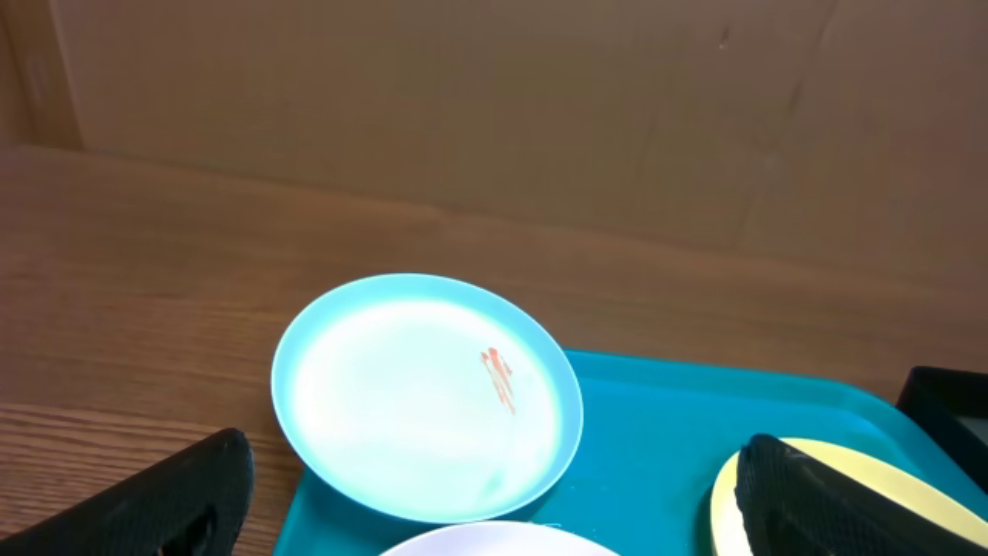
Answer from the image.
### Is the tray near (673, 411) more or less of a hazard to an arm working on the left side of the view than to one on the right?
less

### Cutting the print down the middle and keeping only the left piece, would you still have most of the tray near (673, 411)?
no

